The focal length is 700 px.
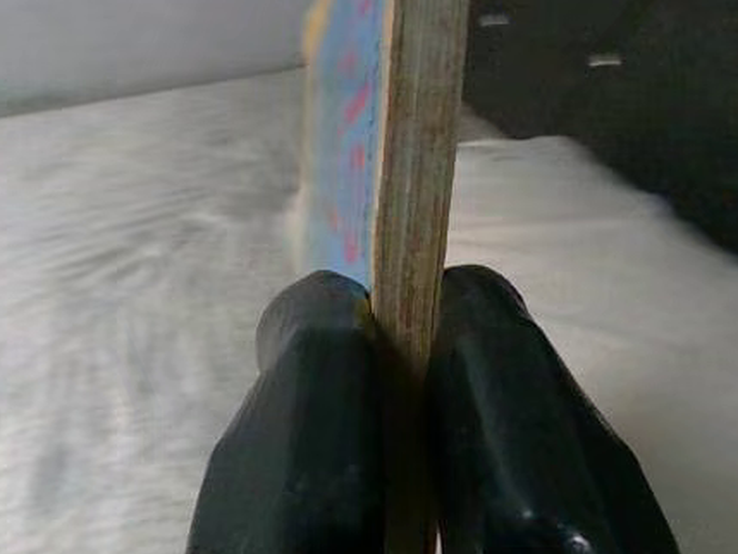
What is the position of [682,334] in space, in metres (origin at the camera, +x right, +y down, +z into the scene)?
(0.199, 0.037, 0.455)

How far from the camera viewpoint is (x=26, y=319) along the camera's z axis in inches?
29.62

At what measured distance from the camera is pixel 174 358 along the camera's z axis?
0.692 meters

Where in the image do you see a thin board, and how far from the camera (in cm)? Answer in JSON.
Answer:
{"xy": [412, 83], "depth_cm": 8.2}

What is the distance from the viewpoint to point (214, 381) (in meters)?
0.662

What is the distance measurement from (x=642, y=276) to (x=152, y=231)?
62.3 centimetres

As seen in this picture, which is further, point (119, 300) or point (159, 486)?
point (119, 300)

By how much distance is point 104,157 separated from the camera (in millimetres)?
1110

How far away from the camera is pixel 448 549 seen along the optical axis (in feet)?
0.238

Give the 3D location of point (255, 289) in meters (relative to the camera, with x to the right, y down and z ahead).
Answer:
(-0.129, 0.015, 0.789)

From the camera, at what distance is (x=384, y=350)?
8.5 cm

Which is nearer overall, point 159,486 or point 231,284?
point 159,486

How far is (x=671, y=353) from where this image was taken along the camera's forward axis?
1.445ft

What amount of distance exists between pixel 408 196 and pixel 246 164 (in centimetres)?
101.3

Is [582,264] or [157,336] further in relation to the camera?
[157,336]

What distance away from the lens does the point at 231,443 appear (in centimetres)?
6.8

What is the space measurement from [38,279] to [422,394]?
83.4cm

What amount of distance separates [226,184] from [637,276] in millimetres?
655
